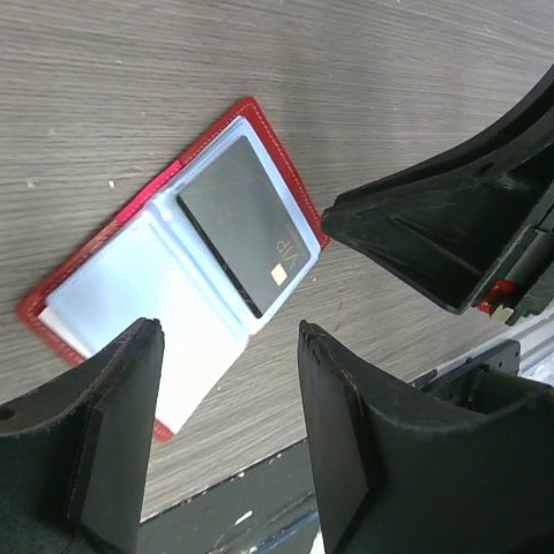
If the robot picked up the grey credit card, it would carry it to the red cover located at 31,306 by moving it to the left in the frame.
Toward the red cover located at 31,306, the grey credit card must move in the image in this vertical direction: down.
